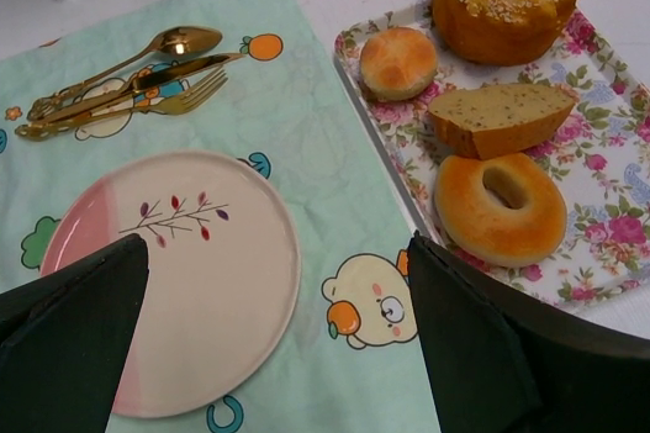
- The bread slice is the target. Which way does the floral tray seen at 630,199 have to move in the image to reach it, right or left?
- left
- Is the small bun narrow enough to fit between the fingers when they open to 4 in? (yes/no)
- yes
- Going by the photo, to move the floral tray seen at 630,199 to where the small bun is, would you go right or left?
- left
- Up or down in the image: which way must the small bun move to reach the floral tray seen at 630,199?
- down
- Should the bread slice go down or up in the frame in order to reach the floral tray seen at 630,199?
- down
